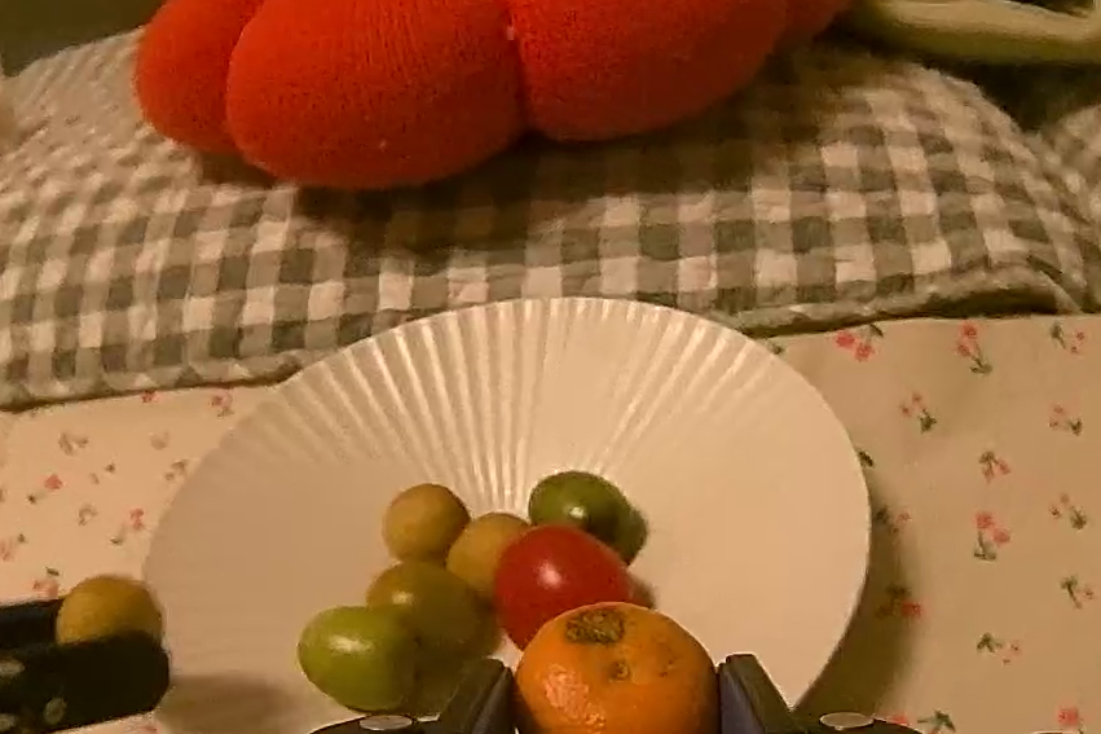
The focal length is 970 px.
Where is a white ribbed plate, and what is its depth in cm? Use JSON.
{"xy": [743, 473], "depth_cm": 28.8}
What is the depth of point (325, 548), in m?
0.300
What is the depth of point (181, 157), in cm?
45.6
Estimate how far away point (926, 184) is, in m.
0.382
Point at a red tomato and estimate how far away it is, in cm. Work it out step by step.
Location: (555, 567)
Opposite edges: (494, 601), (614, 552)
Size in the image = sqrt((614 - 494)^2 + (601 - 552)^2) = 130 px
True size ≈ 3.6 cm
Depth = focal length * true size / size in the image = 970 * 3.6 / 130 = 26.9 cm
